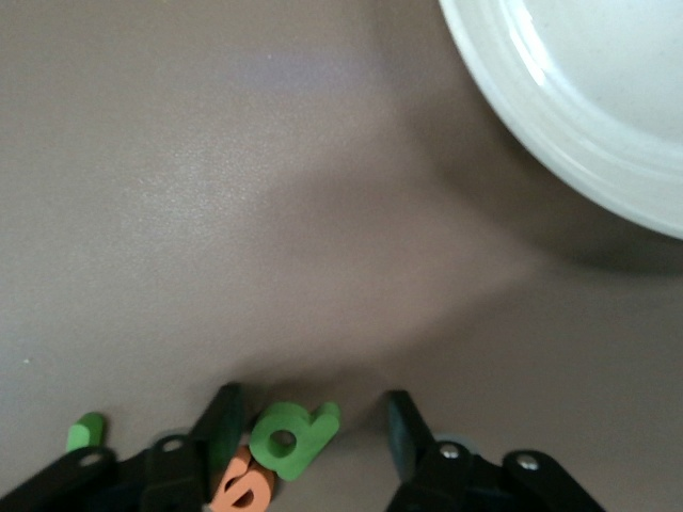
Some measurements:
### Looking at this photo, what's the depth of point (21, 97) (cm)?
Approx. 14.1 centimeters.

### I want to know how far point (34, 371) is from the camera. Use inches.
Approx. 6.2 inches.

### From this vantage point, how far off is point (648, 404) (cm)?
Approx. 14.5 centimeters.

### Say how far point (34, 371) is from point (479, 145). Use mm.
Approx. 184 millimeters.

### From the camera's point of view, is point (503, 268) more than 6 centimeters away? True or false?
True.

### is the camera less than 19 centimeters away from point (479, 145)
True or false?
True.

